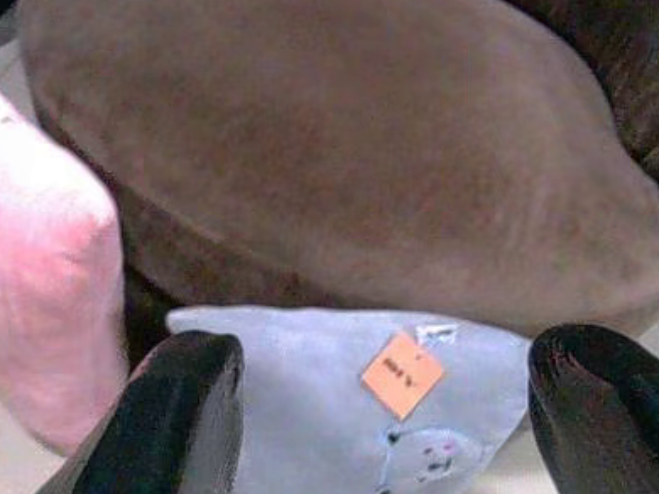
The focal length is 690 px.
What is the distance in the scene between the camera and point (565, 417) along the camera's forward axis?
0.091m

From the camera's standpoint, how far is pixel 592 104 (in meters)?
0.758

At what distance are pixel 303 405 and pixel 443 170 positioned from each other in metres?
0.252

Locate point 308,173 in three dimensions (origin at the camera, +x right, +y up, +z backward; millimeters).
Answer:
(-19, 63, -597)

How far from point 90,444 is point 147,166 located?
57.2cm

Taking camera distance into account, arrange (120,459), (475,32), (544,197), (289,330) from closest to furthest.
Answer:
(120,459)
(289,330)
(544,197)
(475,32)

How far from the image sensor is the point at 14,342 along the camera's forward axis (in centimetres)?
64.8

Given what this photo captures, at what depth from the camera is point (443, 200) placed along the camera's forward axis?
0.596m

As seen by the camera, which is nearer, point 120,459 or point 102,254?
point 120,459

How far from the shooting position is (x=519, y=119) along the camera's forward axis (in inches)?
26.80

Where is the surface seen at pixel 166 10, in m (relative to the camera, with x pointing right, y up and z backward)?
(-0.164, 0.236, -0.697)

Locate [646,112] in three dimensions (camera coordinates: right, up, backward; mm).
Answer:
(315, 133, -683)

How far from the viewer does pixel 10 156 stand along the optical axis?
23.94 inches

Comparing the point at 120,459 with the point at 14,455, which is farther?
the point at 14,455

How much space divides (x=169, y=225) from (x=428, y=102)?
0.271 m

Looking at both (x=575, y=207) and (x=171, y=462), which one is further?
(x=575, y=207)

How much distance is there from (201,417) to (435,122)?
59.8cm

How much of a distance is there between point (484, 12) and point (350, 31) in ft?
0.689

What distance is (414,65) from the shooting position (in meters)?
0.698

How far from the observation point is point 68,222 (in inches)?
22.21

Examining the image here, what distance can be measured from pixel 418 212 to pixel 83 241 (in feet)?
0.923

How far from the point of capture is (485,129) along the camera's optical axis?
2.148ft

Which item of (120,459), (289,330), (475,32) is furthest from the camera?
(475,32)
